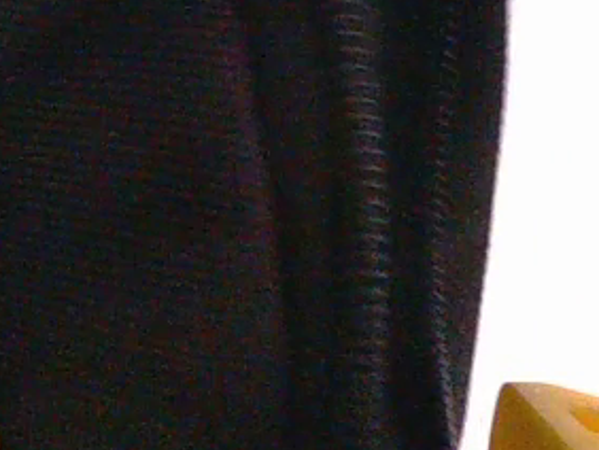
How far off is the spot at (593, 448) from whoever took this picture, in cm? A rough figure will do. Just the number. 8
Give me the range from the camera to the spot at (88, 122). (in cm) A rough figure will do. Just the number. 10
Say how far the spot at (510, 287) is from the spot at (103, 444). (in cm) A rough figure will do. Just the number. 19
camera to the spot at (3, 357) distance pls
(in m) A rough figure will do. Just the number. 0.10
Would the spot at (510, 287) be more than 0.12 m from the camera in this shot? yes
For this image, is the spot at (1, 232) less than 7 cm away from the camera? no
